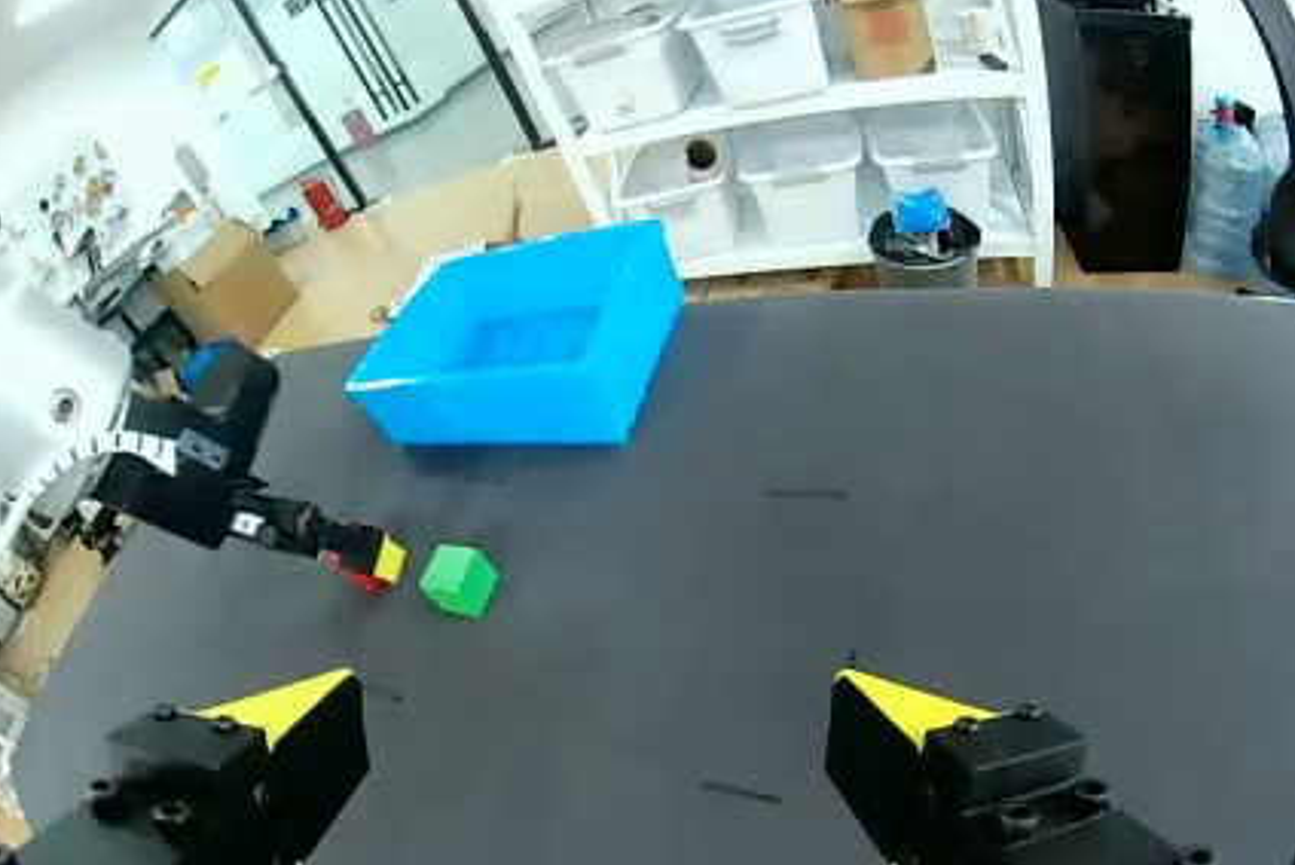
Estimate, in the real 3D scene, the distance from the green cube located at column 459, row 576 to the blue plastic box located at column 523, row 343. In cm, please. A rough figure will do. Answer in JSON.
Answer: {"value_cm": 25}
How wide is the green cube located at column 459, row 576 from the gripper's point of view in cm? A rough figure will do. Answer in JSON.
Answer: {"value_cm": 4}
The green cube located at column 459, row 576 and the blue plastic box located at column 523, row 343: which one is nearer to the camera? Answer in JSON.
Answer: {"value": "green cube"}
